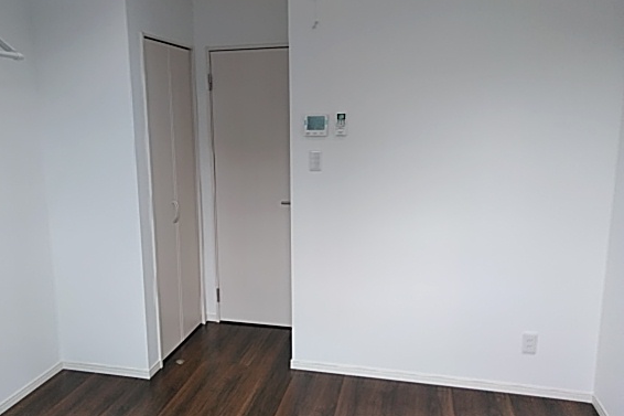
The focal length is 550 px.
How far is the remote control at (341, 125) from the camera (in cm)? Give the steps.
Opposite edges: (340, 112), (340, 136)
Real size parallel to the image plane: about 13.3 cm
Apparent size = 136 - 112 = 24 px
Depth = focal length * real size / apparent size = 550 * 13.3 / 24 = 304.8 cm
